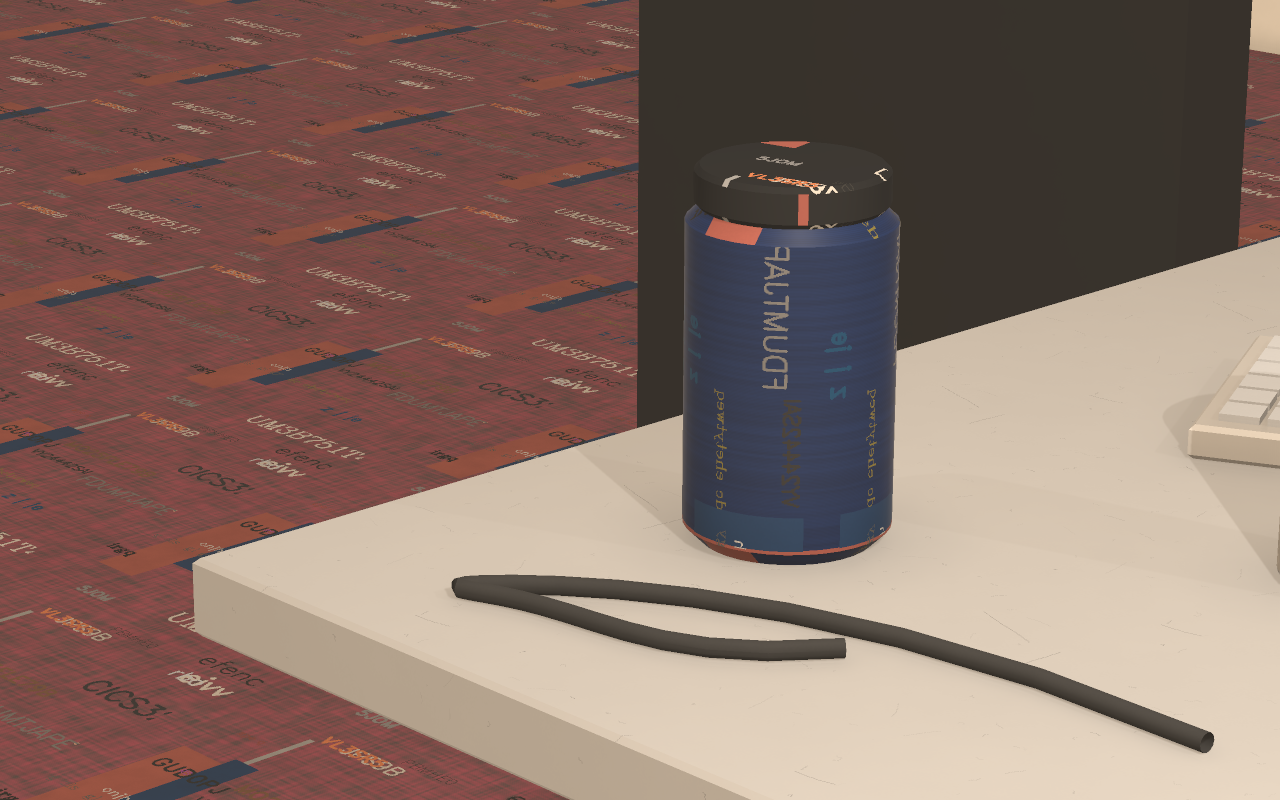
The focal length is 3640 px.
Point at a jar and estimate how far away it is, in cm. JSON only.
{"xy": [790, 352], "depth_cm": 126.4}
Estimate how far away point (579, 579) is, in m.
1.262
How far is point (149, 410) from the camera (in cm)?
369.1
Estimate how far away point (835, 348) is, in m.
1.267
